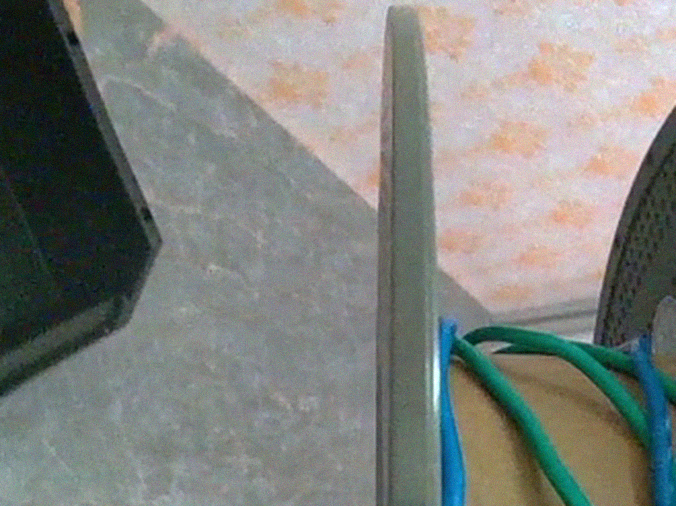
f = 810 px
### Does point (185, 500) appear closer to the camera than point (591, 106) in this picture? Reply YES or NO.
YES

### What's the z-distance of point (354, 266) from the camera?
73.2cm

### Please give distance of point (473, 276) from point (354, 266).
23.4cm

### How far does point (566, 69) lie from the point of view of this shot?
59.9cm

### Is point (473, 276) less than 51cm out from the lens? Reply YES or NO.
NO

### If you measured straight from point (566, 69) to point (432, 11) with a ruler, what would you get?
11.5cm

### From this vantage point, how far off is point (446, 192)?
76.4cm

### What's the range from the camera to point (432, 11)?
56.2cm

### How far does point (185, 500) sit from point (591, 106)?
42.1cm

